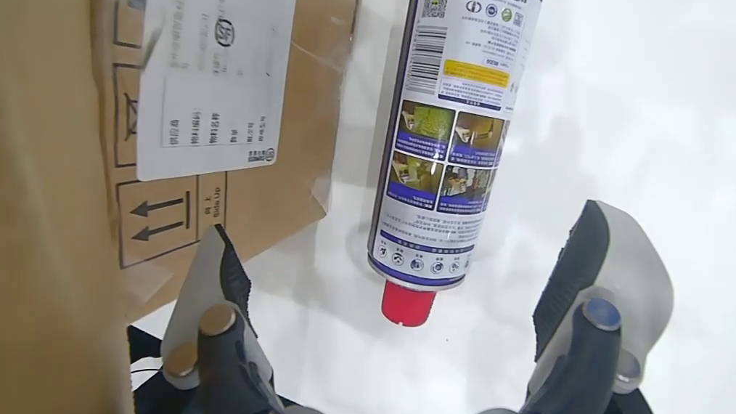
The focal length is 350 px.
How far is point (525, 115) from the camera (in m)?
0.218
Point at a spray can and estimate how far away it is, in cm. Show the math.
Location: (452, 125)
Opposite edges: (387, 132), (500, 155)
Apparent size = √((500 - 387)² + (155 - 132)²) = 115 px
Real size ≈ 6.0 cm
Distance from the camera = focal length · real size / apparent size = 350 · 6.0 / 115 = 18.3 cm
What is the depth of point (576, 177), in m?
0.217
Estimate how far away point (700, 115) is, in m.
0.190
